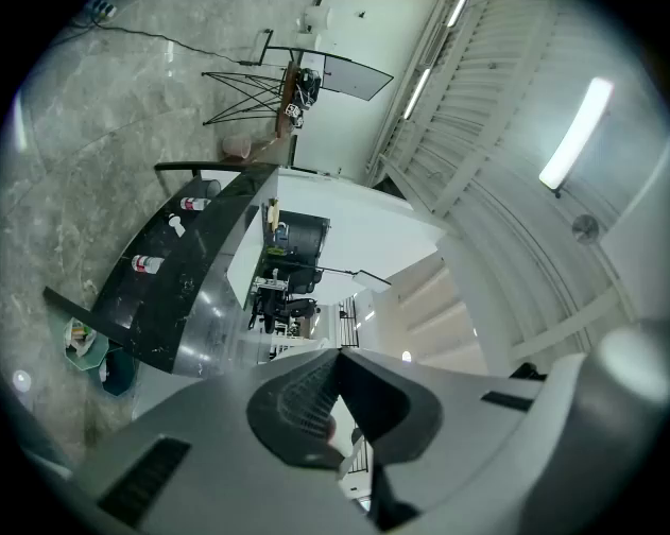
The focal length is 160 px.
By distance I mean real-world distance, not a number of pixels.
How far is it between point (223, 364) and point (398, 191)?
3.76m

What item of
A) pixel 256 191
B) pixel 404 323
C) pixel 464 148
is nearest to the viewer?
pixel 256 191

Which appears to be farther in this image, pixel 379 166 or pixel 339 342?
pixel 339 342

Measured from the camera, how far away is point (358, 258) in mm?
3323

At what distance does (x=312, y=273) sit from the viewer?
8.076 ft

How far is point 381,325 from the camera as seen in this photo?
748.1 cm

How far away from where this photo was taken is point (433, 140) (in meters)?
2.27

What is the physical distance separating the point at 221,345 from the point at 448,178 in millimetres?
3115

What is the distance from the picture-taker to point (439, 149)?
7.098 feet

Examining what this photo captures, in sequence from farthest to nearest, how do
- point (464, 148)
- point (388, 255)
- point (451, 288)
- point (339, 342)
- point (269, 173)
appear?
point (339, 342) → point (451, 288) → point (388, 255) → point (464, 148) → point (269, 173)

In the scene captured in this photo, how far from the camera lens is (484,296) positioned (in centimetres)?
123.1

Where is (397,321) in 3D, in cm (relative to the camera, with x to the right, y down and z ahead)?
(322.4, 276.5, 767.9)

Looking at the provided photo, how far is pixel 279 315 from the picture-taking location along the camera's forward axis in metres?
2.46

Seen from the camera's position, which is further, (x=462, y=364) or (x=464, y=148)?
(x=462, y=364)

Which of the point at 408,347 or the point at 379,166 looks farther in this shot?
the point at 408,347

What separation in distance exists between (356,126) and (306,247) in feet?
13.88

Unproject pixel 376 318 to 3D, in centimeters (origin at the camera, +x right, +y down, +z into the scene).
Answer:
(207.4, 258.9, 766.0)

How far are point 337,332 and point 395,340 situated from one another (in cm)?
291.2

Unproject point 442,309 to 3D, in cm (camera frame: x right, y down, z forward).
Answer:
(422.6, 164.5, 549.3)

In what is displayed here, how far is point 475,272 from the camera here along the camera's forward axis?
138.7 cm

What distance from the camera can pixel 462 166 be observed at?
1.53 meters

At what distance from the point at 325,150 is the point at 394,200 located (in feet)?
11.02

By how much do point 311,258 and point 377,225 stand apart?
3.381ft
